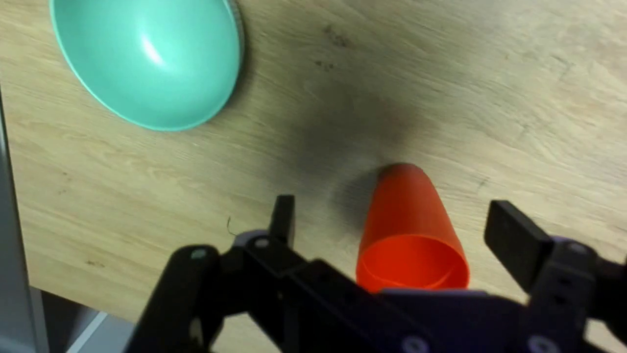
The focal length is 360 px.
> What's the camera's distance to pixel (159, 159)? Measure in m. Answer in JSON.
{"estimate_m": 0.411}
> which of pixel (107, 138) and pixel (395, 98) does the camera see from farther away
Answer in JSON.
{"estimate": "pixel (107, 138)"}
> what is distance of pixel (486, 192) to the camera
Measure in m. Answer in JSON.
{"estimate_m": 0.366}
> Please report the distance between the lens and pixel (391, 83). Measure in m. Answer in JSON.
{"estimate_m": 0.329}
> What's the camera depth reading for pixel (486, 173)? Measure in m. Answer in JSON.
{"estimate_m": 0.356}
